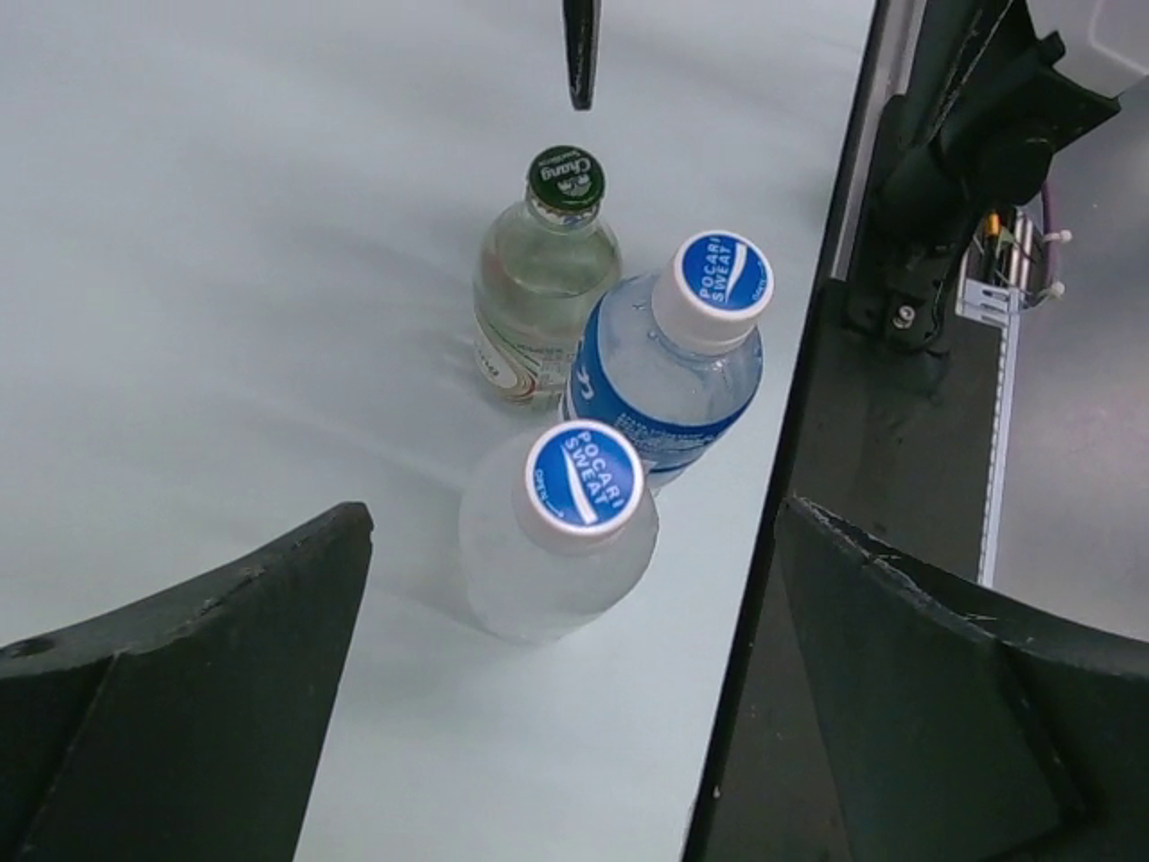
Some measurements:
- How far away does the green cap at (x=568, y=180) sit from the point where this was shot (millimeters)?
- around 242 mm
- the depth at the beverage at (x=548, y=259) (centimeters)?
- around 26.4 cm
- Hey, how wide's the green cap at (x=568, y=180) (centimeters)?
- around 2.6 cm
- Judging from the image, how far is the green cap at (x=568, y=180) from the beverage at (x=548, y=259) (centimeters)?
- around 3.2 cm
